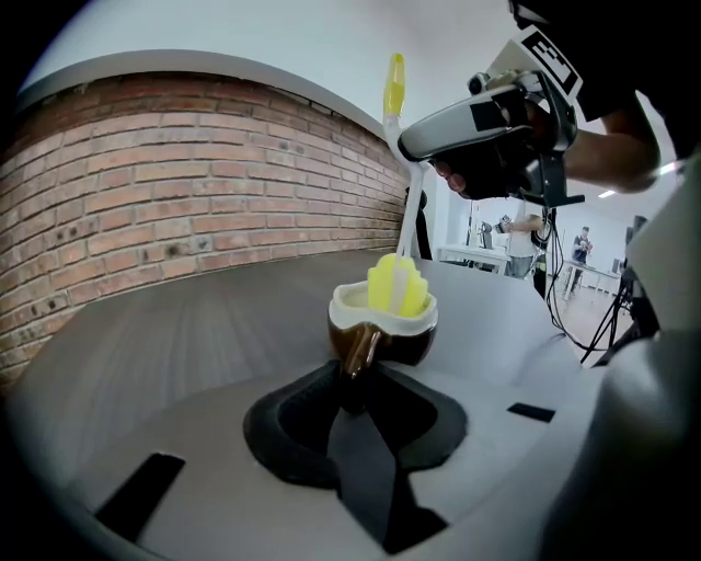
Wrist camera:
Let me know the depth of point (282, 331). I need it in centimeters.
19.1 cm

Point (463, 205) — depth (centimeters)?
207.1 cm

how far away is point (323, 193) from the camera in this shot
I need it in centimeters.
68.0 cm

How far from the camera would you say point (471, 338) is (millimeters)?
175 mm

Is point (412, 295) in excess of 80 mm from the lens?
yep

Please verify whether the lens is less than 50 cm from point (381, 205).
nope

